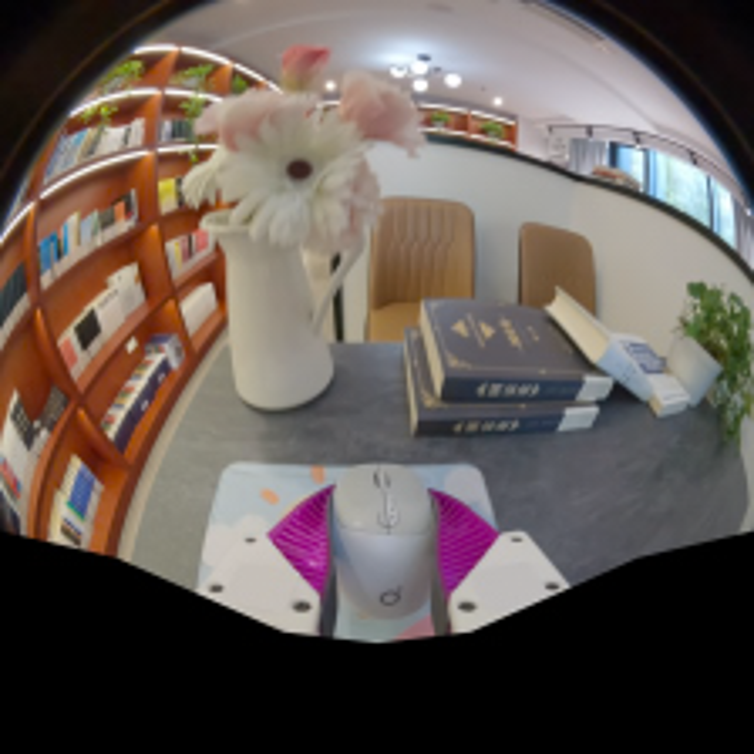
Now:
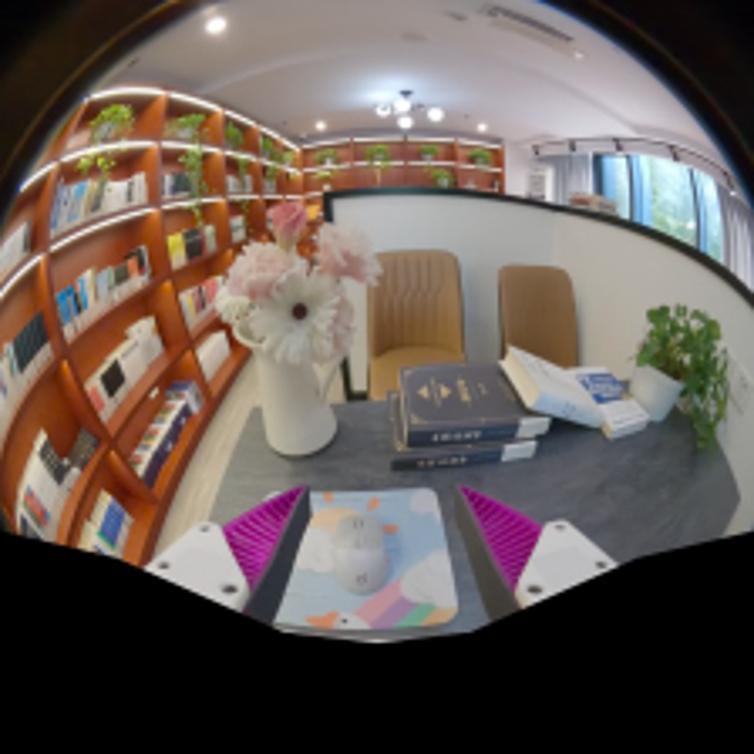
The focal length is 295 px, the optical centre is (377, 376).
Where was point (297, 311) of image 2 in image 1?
[296, 169]
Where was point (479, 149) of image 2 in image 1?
[492, 123]
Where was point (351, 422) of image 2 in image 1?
[353, 367]
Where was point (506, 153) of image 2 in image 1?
[520, 130]
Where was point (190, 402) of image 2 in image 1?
[169, 356]
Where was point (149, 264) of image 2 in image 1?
[137, 208]
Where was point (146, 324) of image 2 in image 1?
[128, 272]
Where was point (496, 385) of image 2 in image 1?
[547, 332]
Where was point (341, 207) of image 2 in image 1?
hidden
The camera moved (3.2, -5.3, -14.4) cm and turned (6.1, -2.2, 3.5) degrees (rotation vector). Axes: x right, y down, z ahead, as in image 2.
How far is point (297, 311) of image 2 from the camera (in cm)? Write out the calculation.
In image 1: (296, 169)
Lens distortion: too large to triangulate
Depth by eye ≈ 32.9 cm
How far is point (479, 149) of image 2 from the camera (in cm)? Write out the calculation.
In image 1: (492, 123)
Lens distortion: too large to triangulate
Depth by eye ≈ 328.4 cm
